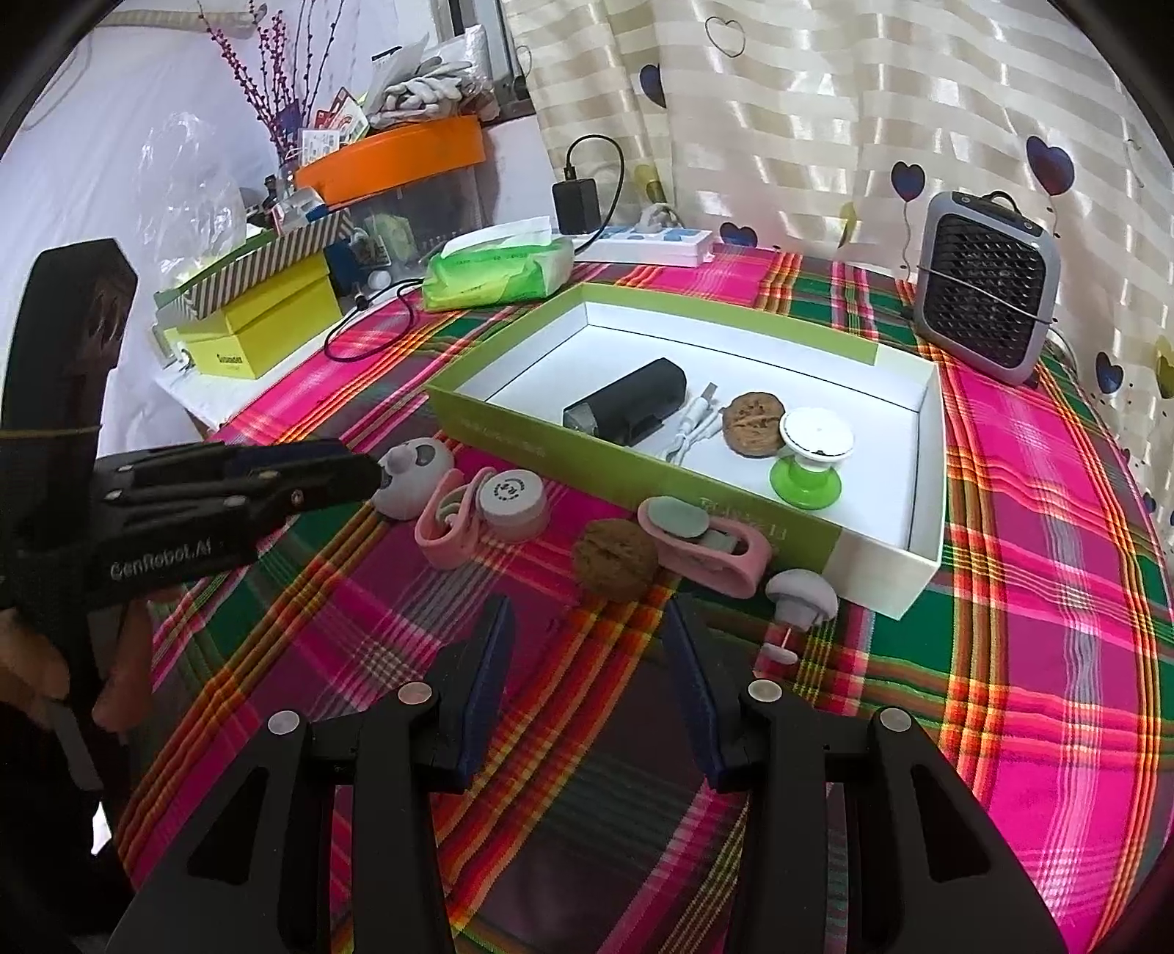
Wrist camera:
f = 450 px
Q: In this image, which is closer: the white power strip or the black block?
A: The black block is in front.
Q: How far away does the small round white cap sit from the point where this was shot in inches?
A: 6.9 inches.
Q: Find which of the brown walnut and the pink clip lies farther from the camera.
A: My answer is the pink clip.
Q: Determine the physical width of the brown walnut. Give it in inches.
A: Somewhere near 1.2 inches.
